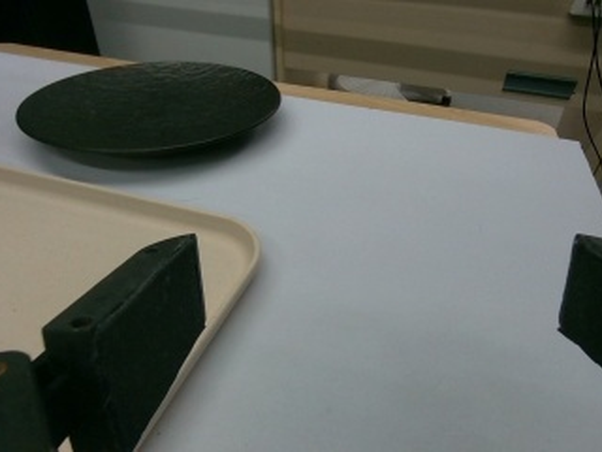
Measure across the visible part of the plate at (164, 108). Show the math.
Real size ≈ 20.3 cm
Opposite edges: (19, 108), (277, 108)
Size in the image = 277 - 19 = 258 px
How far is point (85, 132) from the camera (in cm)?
32.3
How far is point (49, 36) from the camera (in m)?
1.160
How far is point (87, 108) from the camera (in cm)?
35.1
